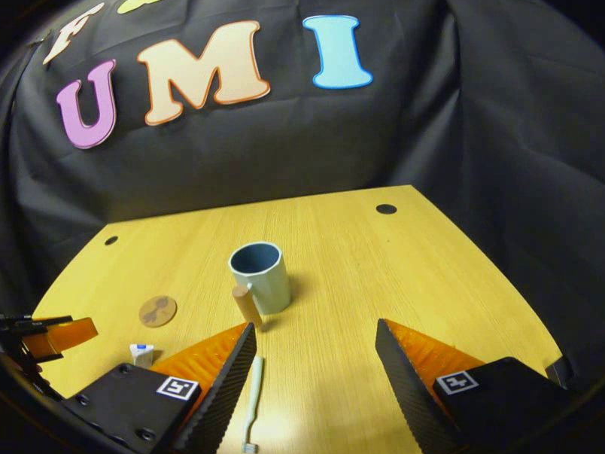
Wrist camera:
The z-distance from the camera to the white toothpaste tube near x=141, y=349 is 20 centimeters.
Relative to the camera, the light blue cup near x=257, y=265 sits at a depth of 38 centimeters.
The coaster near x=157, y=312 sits 34 centimeters from the camera.
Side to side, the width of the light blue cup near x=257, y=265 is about 7 centimeters.
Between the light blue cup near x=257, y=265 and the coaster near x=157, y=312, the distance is 22 centimeters.
